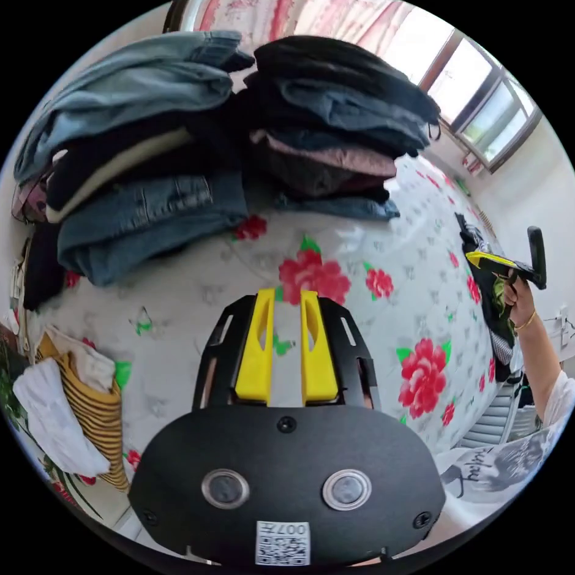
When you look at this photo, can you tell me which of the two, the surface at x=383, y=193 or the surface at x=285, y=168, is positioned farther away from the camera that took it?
The surface at x=383, y=193 is the more distant one.
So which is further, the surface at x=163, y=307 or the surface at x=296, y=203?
It would be the surface at x=296, y=203.
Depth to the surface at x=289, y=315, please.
Estimated at 33.0 centimetres.
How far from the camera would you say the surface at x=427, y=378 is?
Depth: 32.6 centimetres.
